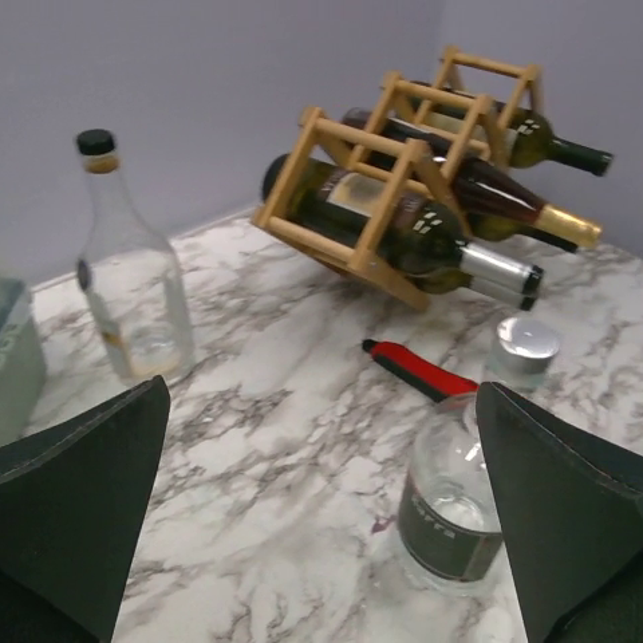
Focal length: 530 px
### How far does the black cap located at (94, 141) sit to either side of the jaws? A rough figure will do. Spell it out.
One hundred eighty-three millimetres to the left

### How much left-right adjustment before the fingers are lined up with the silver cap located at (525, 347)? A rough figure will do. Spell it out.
One hundred one millimetres to the right

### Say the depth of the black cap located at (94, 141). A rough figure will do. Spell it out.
Three hundred ninety-six millimetres

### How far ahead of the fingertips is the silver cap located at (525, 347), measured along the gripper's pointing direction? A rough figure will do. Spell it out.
Eighty-six millimetres

